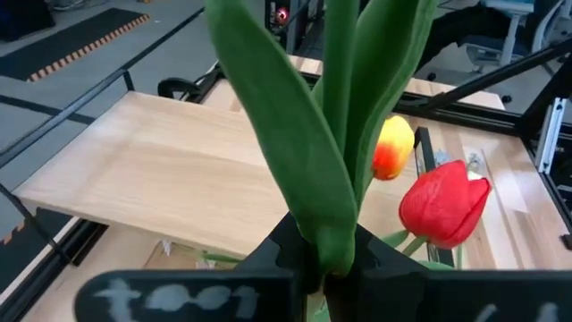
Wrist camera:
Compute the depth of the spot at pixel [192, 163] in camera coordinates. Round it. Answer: around 32 centimetres
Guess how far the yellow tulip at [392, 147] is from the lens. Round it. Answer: around 18 centimetres
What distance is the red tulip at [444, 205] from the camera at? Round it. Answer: around 14 centimetres
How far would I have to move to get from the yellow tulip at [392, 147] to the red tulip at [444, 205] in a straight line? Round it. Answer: around 5 centimetres
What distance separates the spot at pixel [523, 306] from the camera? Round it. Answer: around 4 centimetres
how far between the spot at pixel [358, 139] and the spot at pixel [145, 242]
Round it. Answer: around 41 centimetres
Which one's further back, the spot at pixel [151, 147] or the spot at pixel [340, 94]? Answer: the spot at pixel [151, 147]
